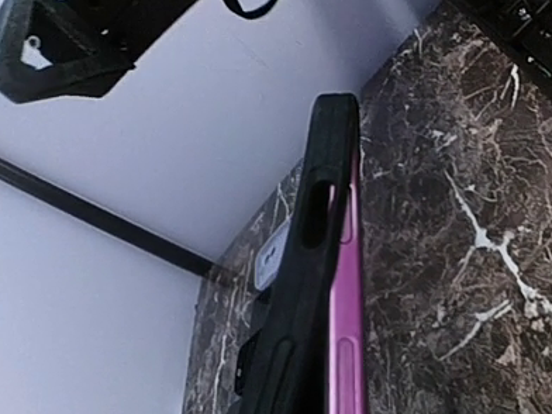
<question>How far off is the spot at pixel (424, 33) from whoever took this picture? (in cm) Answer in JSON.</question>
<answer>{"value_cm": 61.9}</answer>
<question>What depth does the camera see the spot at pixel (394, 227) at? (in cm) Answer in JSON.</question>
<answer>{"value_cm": 46.4}</answer>
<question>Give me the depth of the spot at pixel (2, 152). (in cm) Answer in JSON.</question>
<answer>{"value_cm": 89.9}</answer>
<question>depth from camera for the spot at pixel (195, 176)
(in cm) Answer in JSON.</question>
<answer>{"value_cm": 93.0}</answer>
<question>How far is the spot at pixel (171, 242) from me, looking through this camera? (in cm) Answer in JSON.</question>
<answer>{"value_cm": 103.5}</answer>
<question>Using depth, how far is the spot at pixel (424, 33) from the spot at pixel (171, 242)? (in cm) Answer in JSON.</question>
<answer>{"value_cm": 67.7}</answer>
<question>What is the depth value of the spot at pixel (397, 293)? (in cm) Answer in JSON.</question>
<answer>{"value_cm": 41.1}</answer>
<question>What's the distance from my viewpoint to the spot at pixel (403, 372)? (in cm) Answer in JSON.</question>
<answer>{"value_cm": 35.7}</answer>
